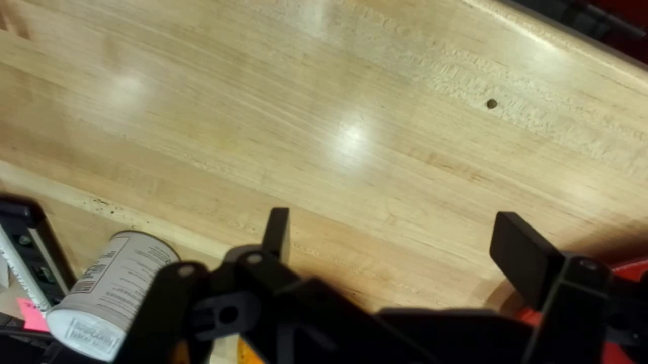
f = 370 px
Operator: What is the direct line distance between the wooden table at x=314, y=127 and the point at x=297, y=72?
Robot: 4.0 centimeters
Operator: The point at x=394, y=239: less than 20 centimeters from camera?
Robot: No
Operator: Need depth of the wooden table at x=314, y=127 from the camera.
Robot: 25.2 centimeters
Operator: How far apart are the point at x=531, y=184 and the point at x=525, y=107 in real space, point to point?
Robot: 6.0 centimeters
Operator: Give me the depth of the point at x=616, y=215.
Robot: 25.5 centimeters
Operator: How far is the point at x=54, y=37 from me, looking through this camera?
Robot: 23.7 centimeters
